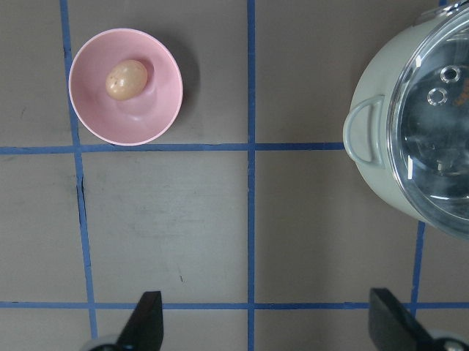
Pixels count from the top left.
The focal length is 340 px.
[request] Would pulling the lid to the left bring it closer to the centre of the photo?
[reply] yes
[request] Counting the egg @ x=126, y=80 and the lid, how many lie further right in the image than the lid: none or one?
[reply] none
